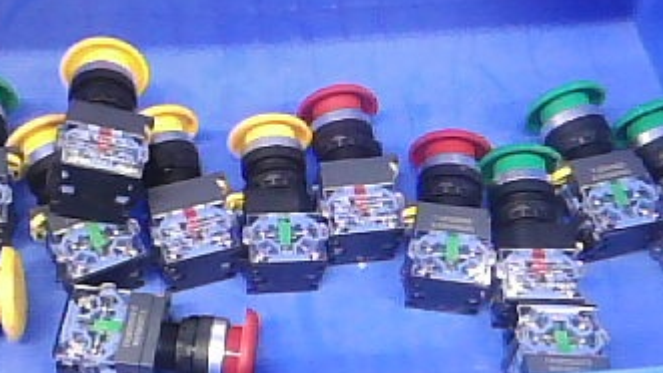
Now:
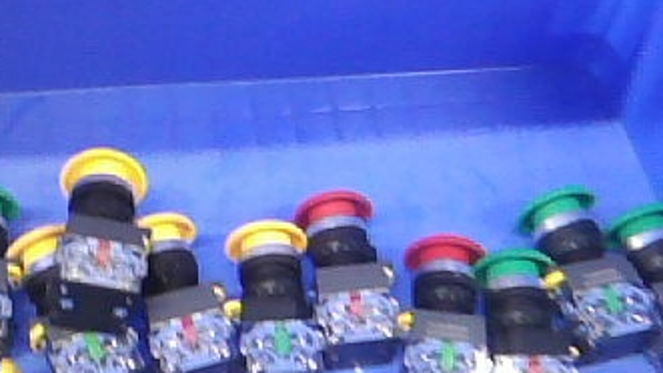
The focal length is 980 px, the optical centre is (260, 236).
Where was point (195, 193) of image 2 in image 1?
[197, 89]
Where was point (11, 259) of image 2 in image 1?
[10, 148]
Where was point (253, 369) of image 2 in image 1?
[255, 259]
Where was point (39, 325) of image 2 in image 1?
[39, 214]
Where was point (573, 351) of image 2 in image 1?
[578, 245]
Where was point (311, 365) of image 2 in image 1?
[314, 256]
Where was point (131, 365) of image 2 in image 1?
[132, 253]
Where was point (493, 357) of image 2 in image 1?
[497, 250]
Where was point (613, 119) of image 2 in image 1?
[626, 18]
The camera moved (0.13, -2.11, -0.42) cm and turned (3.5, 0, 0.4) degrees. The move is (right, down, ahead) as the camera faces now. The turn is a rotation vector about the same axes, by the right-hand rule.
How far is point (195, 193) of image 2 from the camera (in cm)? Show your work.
In image 1: (197, 89)
Lens distortion: small
Corrected for the turn = (197, 89) rotated by (-3.5, 0, -0.4) degrees = (197, 150)
Shift in y = 150 - 193 = -43 px
Pixels from centre = 150 - 236 = -86 px
Depth = (focal length * move down - pixels from centre * move ahead) / shift = (980 * (-2.11) - (-86) * (-0.42)) / (-43) = (-2067.8 - 36.12) / (-43) = -2103.92 / (-43) = 48.9 cm
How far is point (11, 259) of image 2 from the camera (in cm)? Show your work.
In image 1: (10, 148)
Lens distortion: small
Corrected for the turn = (10, 148) rotated by (-3.5, 0, -0.4) degrees = (10, 210)
Shift in y = 210 - 259 = -49 px
Pixels from centre = 210 - 236 = -26 px
Depth = (focal length * move down - pixels from centre * move ahead) / shift = (980 * (-2.11) - (-26) * (-0.42)) / (-49) = (-2067.8 - 10.92) / (-49) = -2078.72 / (-49) = 42.4 cm
